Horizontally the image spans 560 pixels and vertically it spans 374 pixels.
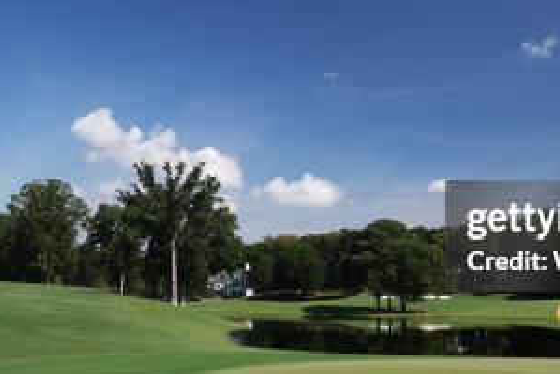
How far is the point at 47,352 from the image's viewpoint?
38027mm

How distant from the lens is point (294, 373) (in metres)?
25.2

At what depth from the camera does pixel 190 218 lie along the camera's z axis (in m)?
81.0

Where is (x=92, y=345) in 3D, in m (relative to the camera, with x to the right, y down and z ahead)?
(-10.09, 8.49, 41.29)

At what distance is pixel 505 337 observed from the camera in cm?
6077

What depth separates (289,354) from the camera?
123ft

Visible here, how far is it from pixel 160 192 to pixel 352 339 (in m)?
29.1

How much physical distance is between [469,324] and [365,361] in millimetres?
53639

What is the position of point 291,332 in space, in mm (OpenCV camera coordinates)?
(1233, 13560, 69644)

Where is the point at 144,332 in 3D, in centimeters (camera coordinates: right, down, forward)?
(-838, 900, 4725)

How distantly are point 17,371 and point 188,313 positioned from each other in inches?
1299

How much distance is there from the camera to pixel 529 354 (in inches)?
1799

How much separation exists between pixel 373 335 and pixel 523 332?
14.2 metres

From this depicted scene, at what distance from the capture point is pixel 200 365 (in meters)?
30.3

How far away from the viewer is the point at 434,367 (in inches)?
969

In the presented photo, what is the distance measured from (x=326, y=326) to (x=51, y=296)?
33.8 m

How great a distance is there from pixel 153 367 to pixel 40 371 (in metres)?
4.15

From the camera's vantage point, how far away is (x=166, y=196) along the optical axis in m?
79.8
